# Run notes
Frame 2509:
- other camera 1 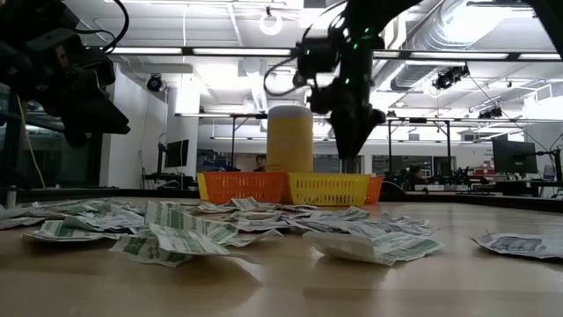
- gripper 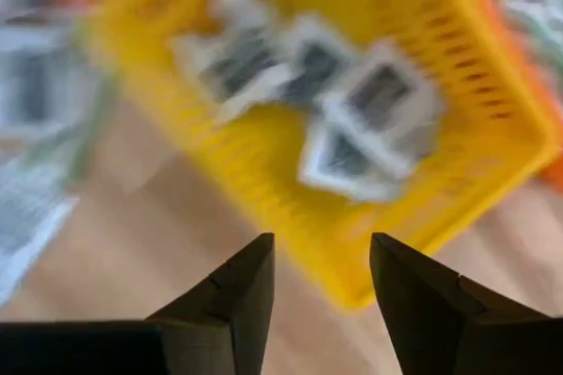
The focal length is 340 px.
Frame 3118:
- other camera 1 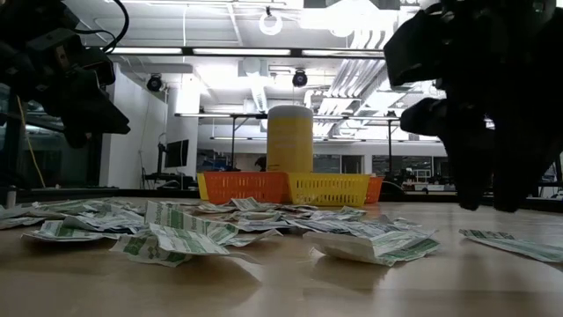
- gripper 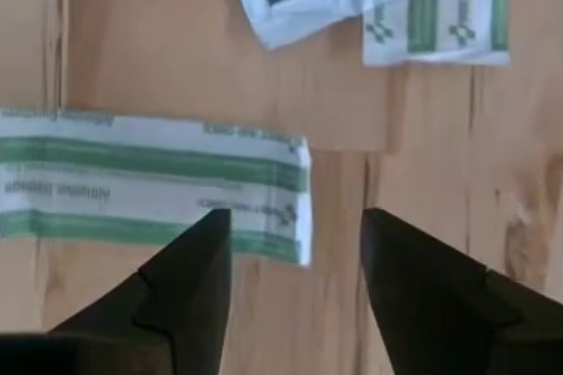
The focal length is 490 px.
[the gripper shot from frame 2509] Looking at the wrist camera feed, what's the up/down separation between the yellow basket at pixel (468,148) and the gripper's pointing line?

0.016 metres up

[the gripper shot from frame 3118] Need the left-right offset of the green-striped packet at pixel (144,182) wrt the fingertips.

0.041 metres left

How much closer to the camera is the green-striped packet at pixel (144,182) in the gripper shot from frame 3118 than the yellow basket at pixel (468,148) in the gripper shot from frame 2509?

0.036 metres

